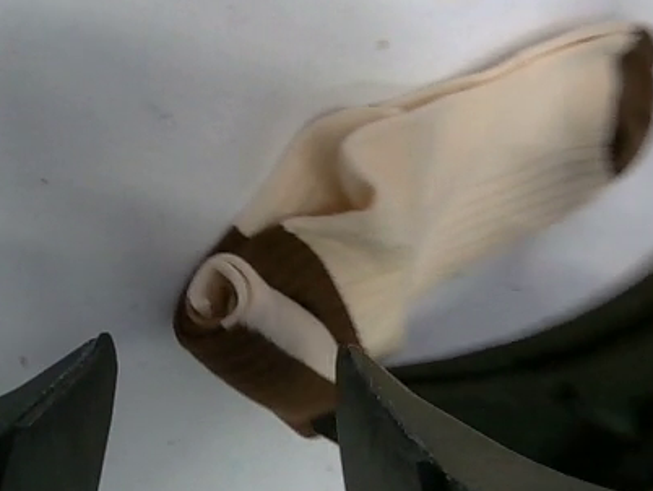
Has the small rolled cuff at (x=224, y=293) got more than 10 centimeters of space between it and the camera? yes
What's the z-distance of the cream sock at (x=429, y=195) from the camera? 22.1 centimeters
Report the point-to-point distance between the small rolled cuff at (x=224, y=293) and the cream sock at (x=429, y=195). 8.3 centimeters
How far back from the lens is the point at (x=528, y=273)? 28.9 centimeters
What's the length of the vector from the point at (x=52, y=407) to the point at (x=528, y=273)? 23.3 centimeters
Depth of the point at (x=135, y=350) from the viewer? 18.4 centimeters
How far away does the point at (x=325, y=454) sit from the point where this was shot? 25.3 centimeters
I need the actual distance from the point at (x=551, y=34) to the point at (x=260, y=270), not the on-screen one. 14.2 centimeters
